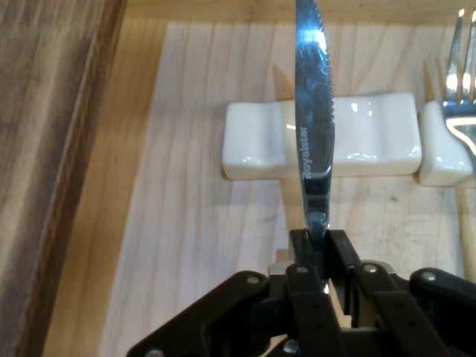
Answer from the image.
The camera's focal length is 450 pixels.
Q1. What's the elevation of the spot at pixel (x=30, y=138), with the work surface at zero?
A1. 108 mm

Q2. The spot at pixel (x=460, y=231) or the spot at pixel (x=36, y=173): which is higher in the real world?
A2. the spot at pixel (x=36, y=173)

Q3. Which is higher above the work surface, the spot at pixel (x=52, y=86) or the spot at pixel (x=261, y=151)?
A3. the spot at pixel (x=52, y=86)

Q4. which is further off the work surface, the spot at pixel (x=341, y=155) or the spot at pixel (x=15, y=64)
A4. the spot at pixel (x=15, y=64)

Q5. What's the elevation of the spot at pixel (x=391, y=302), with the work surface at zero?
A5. 131 mm

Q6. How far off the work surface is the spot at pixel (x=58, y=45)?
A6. 108 mm

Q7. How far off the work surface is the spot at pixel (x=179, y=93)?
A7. 0 mm

